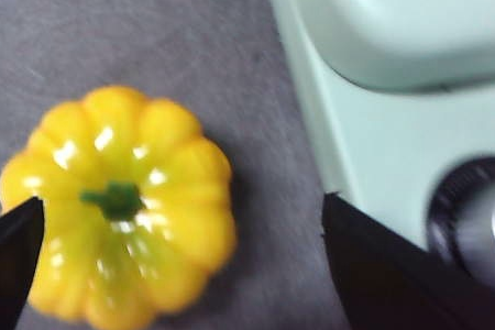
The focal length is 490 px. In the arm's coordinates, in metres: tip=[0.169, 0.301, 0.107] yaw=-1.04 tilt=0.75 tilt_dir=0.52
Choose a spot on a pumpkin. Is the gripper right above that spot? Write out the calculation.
Pumpkin: pixel (117, 205)
Going straight down, the gripper lands at: (183, 227)
Error right in the image: about -0.021 m
Error up in the image: about 0.006 m
Image right, in the arm's axes = (cos(yaw), sin(yaw)) = (cos(-1.04), sin(-1.04)) = (0.506, -0.862)
Image up, in the arm's axes = (-sin(yaw), cos(yaw)) = (0.862, 0.506)
Move = error right * image right + error up * image up = -0.021 * (0.506, -0.862) + 0.006 * (0.862, 0.506) = (-0.005, 0.021) m
New position = tip + move = (0.169, 0.301) + (-0.005, 0.021) = (0.164, 0.322) m
Distance to move = sqrt((-0.005)^2 + 0.021^2) = 0.022 m
Lined up (within 0.02 m)? 0.022 >= 0.02, so no
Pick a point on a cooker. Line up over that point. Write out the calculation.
Cooker: pixel (479, 221)
Going straight down, the gripper lands at: (183, 227)
Error right in the image: about 0.082 m
Error up in the image: about 0.002 m
Image right, in the arm's axes = (cos(yaw), sin(yaw)) = (cos(-1.04), sin(-1.04)) = (0.506, -0.862)
Image up, in the arm's axes = (-sin(yaw), cos(yaw)) = (0.862, 0.506)
Move = error right * image right + error up * image up = 0.082 * (0.506, -0.862) + 0.002 * (0.862, 0.506) = (0.043, -0.070) m
New position = tip + move = (0.169, 0.301) + (0.043, -0.070) = (0.212, 0.231) m
Distance to move = sqrt(0.043^2 + (-0.070)^2) = 0.082 m
Already lined up (within 0.02 m)? 0.082 >= 0.02, so no
